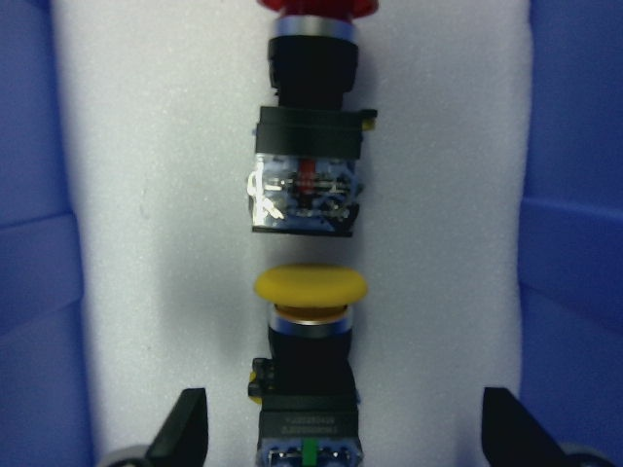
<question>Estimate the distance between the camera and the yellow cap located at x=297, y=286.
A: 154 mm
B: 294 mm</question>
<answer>A</answer>
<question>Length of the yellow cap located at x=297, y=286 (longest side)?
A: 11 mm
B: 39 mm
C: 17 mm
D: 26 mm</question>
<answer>B</answer>
